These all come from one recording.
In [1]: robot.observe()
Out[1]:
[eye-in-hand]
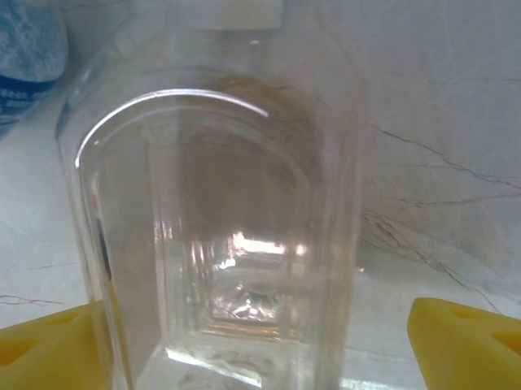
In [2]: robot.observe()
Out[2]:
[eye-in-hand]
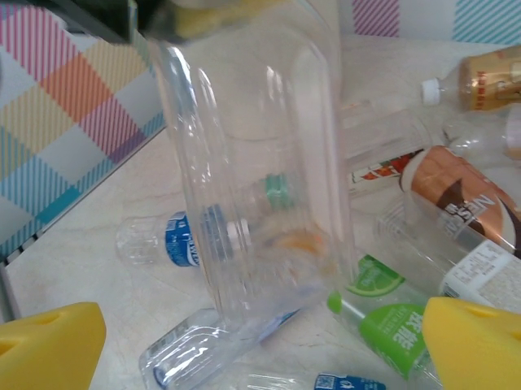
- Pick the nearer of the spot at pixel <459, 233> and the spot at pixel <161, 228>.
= spot at pixel <459, 233>
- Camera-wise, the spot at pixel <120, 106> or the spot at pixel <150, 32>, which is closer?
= spot at pixel <150, 32>
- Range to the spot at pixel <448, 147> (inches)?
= 12.6
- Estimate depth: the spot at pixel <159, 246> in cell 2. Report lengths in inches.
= 13.9
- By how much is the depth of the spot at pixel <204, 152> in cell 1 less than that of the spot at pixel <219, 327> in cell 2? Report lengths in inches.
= 7.2
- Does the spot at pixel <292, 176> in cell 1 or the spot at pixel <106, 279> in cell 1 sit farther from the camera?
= spot at pixel <106, 279> in cell 1
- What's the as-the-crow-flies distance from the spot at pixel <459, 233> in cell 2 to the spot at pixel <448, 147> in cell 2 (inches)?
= 4.3
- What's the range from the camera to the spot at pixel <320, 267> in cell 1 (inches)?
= 4.5
